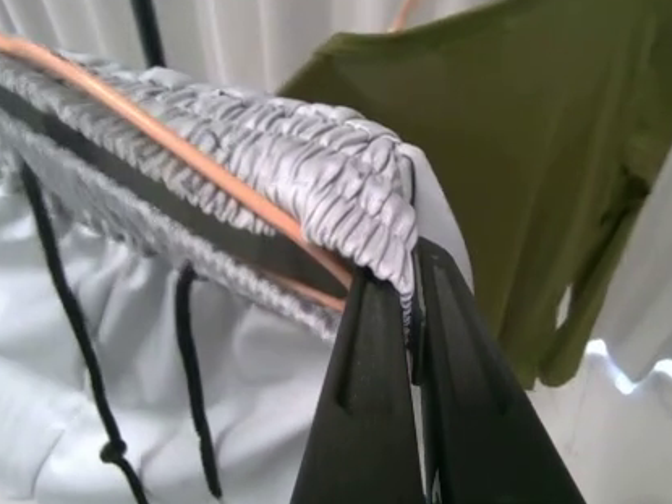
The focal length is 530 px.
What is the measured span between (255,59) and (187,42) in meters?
0.210

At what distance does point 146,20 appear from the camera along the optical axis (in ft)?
1.782

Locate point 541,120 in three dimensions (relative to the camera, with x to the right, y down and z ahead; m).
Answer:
(0.164, -0.105, 0.411)

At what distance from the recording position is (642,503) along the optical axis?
1029 millimetres

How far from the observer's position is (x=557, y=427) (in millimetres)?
1148

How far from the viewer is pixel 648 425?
3.796ft

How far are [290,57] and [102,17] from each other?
57.8cm

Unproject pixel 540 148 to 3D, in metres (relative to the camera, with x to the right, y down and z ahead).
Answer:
(0.170, -0.086, 0.428)

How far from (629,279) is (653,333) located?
0.151 metres

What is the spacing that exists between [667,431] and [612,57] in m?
1.077

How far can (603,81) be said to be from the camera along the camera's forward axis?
1.378 feet

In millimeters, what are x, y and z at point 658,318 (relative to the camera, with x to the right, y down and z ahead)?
(701, 144, 1093)

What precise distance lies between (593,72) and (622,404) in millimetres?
1054

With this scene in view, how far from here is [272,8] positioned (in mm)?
1169

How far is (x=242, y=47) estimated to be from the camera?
4.239 ft

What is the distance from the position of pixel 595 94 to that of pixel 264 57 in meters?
0.987

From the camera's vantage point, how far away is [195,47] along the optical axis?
136.6 centimetres

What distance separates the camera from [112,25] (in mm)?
1428
